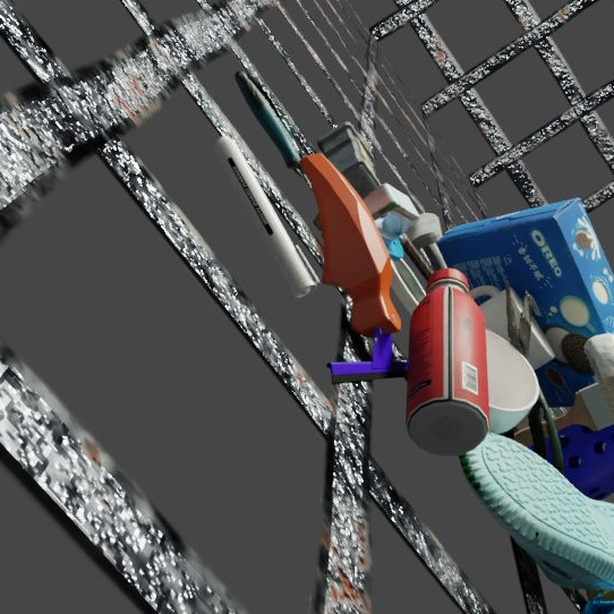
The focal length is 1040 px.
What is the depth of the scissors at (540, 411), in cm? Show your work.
Opposite edges: (510, 288), (551, 463)
True size across the view ~ 16.4 cm
Size in pixels = sqrt((551 - 510)**2 + (463 - 288)**2) = 180 px
Distance = focal length * true size / size in pixels = 1040 * 16.4 / 180 = 94.8 cm
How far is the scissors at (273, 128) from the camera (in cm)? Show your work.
Opposite edges: (237, 71), (302, 172)
True size across the view ~ 11.0 cm
Size in pixels = sqrt((302 - 237)**2 + (172 - 71)**2) = 120 px
Distance = focal length * true size / size in pixels = 1040 * 11.0 / 120 = 95.3 cm
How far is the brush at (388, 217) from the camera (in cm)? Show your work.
Opposite edges: (371, 190), (404, 257)
True size across the view ~ 6.7 cm
Size in pixels = sqrt((404 - 371)**2 + (257 - 190)**2) = 75 px
Distance = focal length * true size / size in pixels = 1040 * 6.7 / 75 = 92.9 cm
